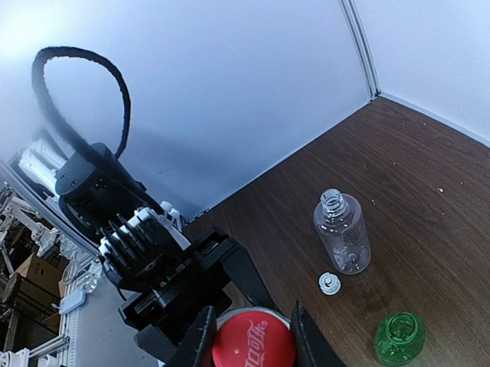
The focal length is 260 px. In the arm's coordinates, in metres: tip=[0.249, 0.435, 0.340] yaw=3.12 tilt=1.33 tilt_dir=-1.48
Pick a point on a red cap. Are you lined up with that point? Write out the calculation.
Red cap: pixel (254, 338)
Going straight down, the gripper lands at: (252, 321)
Offset right in the picture ≈ 0.005 m
Offset up in the picture ≈ -0.011 m
Picture right, in the arm's axes = (cos(yaw), sin(yaw)) = (cos(3.12), sin(3.12)) = (-1.000, 0.022)
Picture up, in the arm's axes = (-sin(yaw), cos(yaw)) = (-0.022, -1.000)
Move = offset right × picture right + offset up × picture up = 0.005 × (-1.000, 0.022) + (-0.011) × (-0.022, -1.000) = (-0.005, 0.011) m
New position = tip + move = (0.249, 0.435) + (-0.005, 0.011) = (0.244, 0.446) m
Length of the move = √((-0.005)² + 0.011²) = 0.012 m
Lined up (within 0.02 m)? 0.012 < 0.02, so yes
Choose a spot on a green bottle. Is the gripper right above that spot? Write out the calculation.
Green bottle: pixel (400, 334)
Going straight down, the gripper lands at: (252, 321)
Offset right in the picture ≈ 0.067 m
Offset up in the picture ≈ 0.015 m, after correcting for the viewing angle (in raw pixels, the point is below the landing spot)
Picture right, in the arm's axes = (cos(yaw), sin(yaw)) = (cos(3.12), sin(3.12)) = (-1.000, 0.022)
Picture up, in the arm's axes = (-sin(yaw), cos(yaw)) = (-0.022, -1.000)
Move = offset right × picture right + offset up × picture up = 0.067 × (-1.000, 0.022) + 0.015 × (-0.022, -1.000) = (-0.067, -0.014) m
New position = tip + move = (0.249, 0.435) + (-0.067, -0.014) = (0.182, 0.421) m
Length of the move = √((-0.067)² + (-0.014)²) = 0.068 m
Lined up (within 0.02 m)? 0.068 ≥ 0.02, so no
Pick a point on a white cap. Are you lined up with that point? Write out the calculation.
White cap: pixel (329, 282)
Going straight down, the gripper lands at: (252, 321)
Offset right in the picture ≈ -0.006 m, after correcting for the viewing angle (in raw pixels, the point is right of the landing spot)
Offset up in the picture ≈ 0.158 m
Picture right, in the arm's axes = (cos(yaw), sin(yaw)) = (cos(3.12), sin(3.12)) = (-1.000, 0.022)
Picture up, in the arm's axes = (-sin(yaw), cos(yaw)) = (-0.022, -1.000)
Move = offset right × picture right + offset up × picture up = -0.006 × (-1.000, 0.022) + 0.158 × (-0.022, -1.000) = (0.003, -0.158) m
New position = tip + move = (0.249, 0.435) + (0.003, -0.158) = (0.252, 0.277) m
Length of the move = √(0.003² + (-0.158)²) = 0.158 m
Lined up (within 0.02 m)? 0.158 ≥ 0.02, so no
